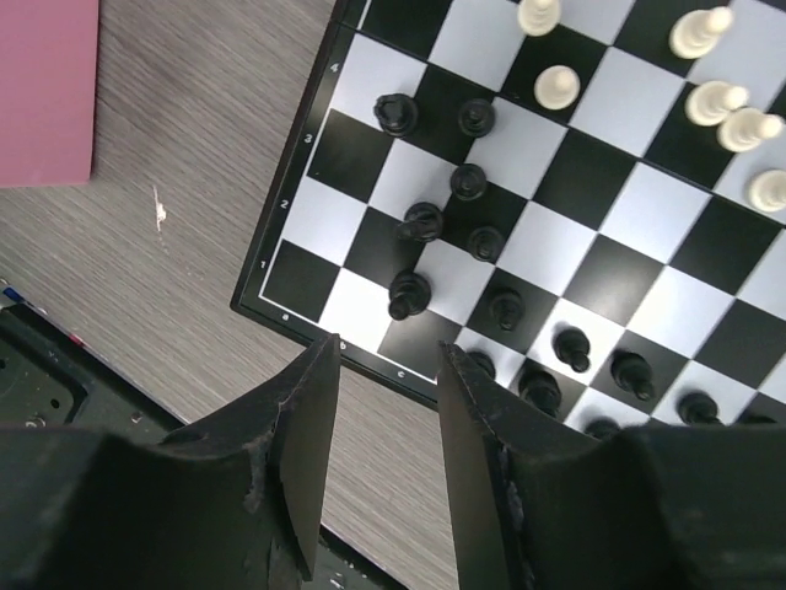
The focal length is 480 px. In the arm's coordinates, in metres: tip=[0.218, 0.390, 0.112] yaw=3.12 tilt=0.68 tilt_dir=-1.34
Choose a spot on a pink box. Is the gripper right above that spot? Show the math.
Pink box: pixel (47, 36)
Going straight down, the gripper lands at: (416, 306)
Gap right in the image ≈ -0.160 m
Gap up in the image ≈ 0.113 m
Image right, in the arm's axes = (cos(yaw), sin(yaw)) = (cos(3.12), sin(3.12)) = (-1.000, 0.022)
Image up, in the arm's axes = (-sin(yaw), cos(yaw)) = (-0.022, -1.000)
Move = gap right * image right + gap up * image up = -0.160 * (-1.000, 0.022) + 0.113 * (-0.022, -1.000) = (0.158, -0.117) m
Goal = tip + move = (0.218, 0.390) + (0.158, -0.117) = (0.376, 0.273) m
Length of the move = sqrt(0.158^2 + (-0.117)^2) = 0.197 m
Lined up (within 0.02 m)? 0.197 >= 0.02, so no
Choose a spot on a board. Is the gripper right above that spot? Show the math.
Board: pixel (636, 242)
Going straight down, the gripper lands at: (416, 306)
Gap right in the image ≈ 0.090 m
Gap up in the image ≈ 0.029 m
Image right, in the arm's axes = (cos(yaw), sin(yaw)) = (cos(3.12), sin(3.12)) = (-1.000, 0.022)
Image up, in the arm's axes = (-sin(yaw), cos(yaw)) = (-0.022, -1.000)
Move = gap right * image right + gap up * image up = 0.090 * (-1.000, 0.022) + 0.029 * (-0.022, -1.000) = (-0.091, -0.027) m
Goal = tip + move = (0.218, 0.390) + (-0.091, -0.027) = (0.127, 0.363) m
Length of the move = sqrt((-0.091)^2 + (-0.027)^2) = 0.095 m
Lined up (within 0.02 m)? 0.095 >= 0.02, so no
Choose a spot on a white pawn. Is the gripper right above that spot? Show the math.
White pawn: pixel (558, 85)
Going straight down, the gripper lands at: (416, 306)
Gap right in the image ≈ 0.053 m
Gap up in the image ≈ 0.089 m
Image right, in the arm's axes = (cos(yaw), sin(yaw)) = (cos(3.12), sin(3.12)) = (-1.000, 0.022)
Image up, in the arm's axes = (-sin(yaw), cos(yaw)) = (-0.022, -1.000)
Move = gap right * image right + gap up * image up = 0.053 * (-1.000, 0.022) + 0.089 * (-0.022, -1.000) = (-0.055, -0.088) m
Goal = tip + move = (0.218, 0.390) + (-0.055, -0.088) = (0.163, 0.302) m
Length of the move = sqrt((-0.055)^2 + (-0.088)^2) = 0.104 m
Lined up (within 0.02 m)? 0.104 >= 0.02, so no
